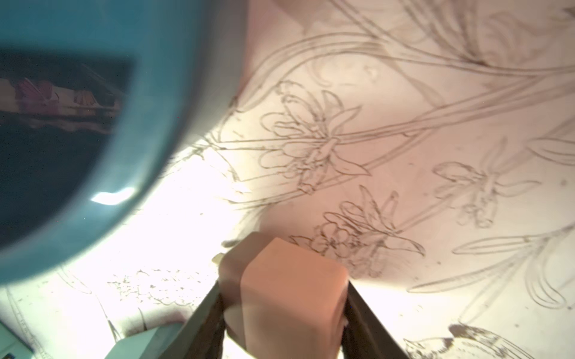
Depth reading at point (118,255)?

The camera is 109 mm from point (118,255).

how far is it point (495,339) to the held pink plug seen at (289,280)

It comes to 136 mm.

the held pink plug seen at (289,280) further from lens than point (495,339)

No.

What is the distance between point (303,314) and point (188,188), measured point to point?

approx 71 mm

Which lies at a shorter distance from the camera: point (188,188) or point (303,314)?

That's point (303,314).

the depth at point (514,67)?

Around 78 mm.

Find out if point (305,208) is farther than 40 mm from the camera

Yes.

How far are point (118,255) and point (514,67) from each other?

Approximately 198 mm.

